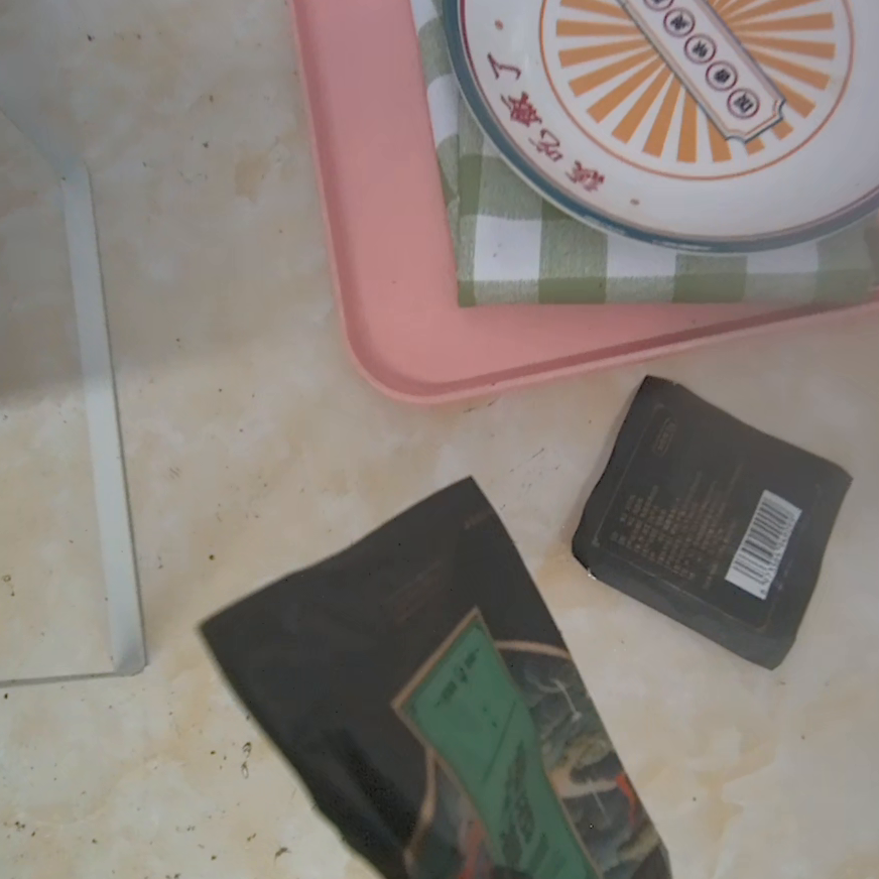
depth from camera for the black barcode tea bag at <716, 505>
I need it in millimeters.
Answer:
The black barcode tea bag at <716, 505> has a depth from the camera of 251 mm.
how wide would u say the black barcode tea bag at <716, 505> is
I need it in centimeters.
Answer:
A grasp on the black barcode tea bag at <716, 505> requires a jaw opening of about 8.4 cm.
